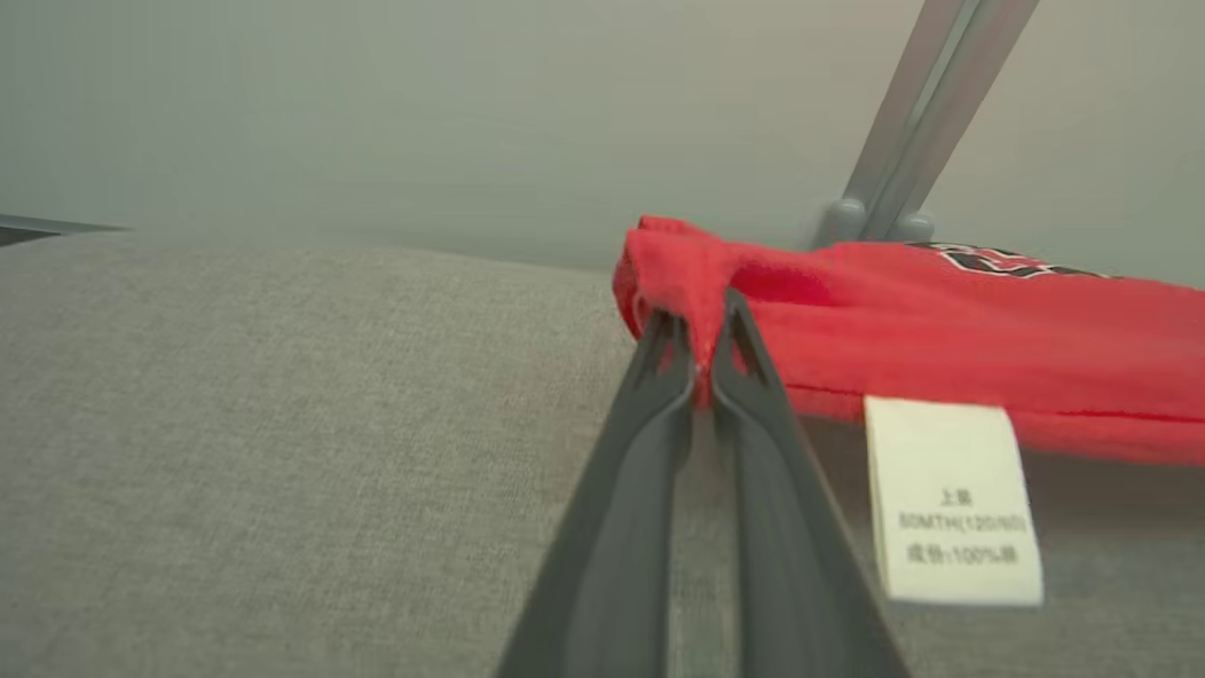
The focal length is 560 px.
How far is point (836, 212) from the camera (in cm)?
55.4
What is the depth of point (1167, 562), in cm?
20.0
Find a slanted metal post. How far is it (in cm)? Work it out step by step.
Location: (959, 53)
Edge pixels: (908, 39), (993, 81)
Size in the image = √((993 − 908)² + (81 − 39)²) = 95 px
Actual size ≈ 7.9 cm
Depth = focal length × actual size ÷ size in the image = 560 × 7.9 ÷ 95 = 46.6 cm
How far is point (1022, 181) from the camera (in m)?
0.51
